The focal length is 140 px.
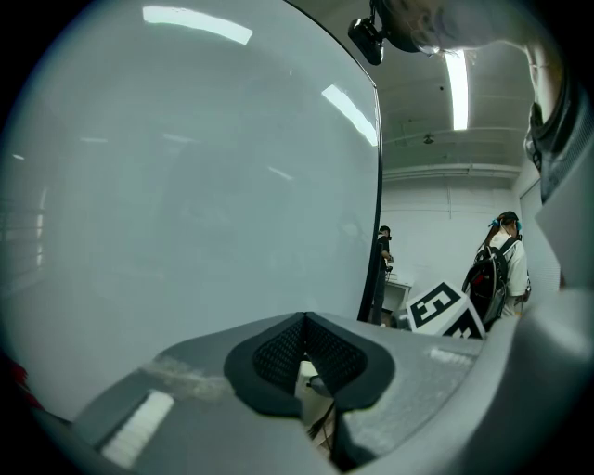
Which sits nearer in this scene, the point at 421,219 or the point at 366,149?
the point at 366,149

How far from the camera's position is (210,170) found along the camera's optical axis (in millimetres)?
98

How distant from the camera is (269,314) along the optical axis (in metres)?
0.14

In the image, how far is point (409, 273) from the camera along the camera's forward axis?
2.29m

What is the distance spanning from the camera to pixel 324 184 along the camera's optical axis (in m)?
0.19

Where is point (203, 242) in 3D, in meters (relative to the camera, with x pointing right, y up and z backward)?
(-0.077, -0.003, -0.100)

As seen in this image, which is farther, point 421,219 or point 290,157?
point 421,219

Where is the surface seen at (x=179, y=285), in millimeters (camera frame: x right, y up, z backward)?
(-96, -37, -88)

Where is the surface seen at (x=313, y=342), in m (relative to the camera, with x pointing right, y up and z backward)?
(0.010, -0.073, -0.085)

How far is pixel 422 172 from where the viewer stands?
2237 mm

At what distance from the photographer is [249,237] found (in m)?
0.12

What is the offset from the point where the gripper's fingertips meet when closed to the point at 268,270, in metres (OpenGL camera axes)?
(-0.040, 0.021, -0.030)

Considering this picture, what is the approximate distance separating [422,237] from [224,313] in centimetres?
328.7

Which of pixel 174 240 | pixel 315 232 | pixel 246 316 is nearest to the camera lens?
pixel 174 240

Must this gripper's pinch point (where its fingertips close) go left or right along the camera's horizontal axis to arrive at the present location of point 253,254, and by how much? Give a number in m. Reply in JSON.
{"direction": "left", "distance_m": 0.051}

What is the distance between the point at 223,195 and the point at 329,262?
158 millimetres

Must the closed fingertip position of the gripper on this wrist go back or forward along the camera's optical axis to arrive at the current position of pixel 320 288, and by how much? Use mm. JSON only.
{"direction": "forward", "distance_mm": 81}

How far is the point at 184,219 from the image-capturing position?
9.0cm

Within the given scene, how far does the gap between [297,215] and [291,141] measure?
91mm

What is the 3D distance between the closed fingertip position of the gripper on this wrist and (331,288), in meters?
0.11

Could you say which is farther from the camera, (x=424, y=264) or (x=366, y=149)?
(x=424, y=264)

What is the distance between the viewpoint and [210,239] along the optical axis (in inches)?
4.06

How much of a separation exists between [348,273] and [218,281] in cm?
19.7

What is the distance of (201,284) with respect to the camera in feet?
0.33

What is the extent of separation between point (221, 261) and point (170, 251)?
42 millimetres

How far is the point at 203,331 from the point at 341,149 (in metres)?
0.30

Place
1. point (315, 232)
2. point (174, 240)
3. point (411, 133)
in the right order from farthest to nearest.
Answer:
point (411, 133), point (315, 232), point (174, 240)
